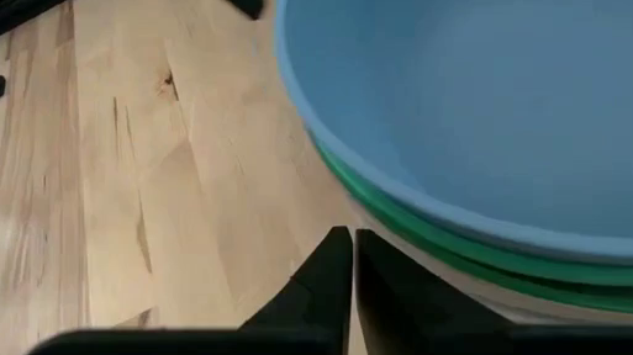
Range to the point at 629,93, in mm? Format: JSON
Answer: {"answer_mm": 152}
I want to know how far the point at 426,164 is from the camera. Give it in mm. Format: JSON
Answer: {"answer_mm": 148}
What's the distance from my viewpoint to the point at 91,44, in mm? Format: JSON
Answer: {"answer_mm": 373}
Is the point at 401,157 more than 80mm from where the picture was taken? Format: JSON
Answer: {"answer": true}
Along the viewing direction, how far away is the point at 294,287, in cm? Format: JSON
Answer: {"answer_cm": 7.0}
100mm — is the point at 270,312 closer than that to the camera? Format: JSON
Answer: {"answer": true}
